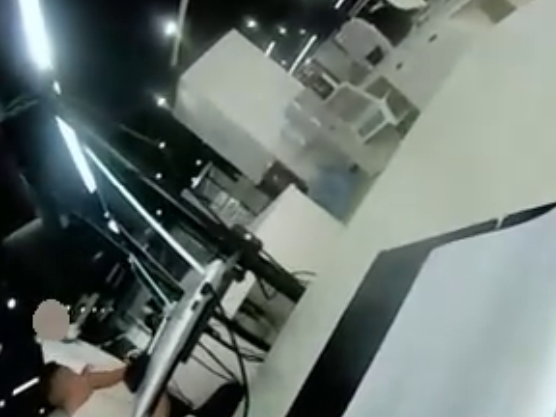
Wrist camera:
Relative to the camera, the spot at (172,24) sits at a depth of three hundred ninety-three centimetres.
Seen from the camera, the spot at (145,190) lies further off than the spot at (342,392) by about twenty-three centimetres.
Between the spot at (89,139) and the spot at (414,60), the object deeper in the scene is the spot at (414,60).
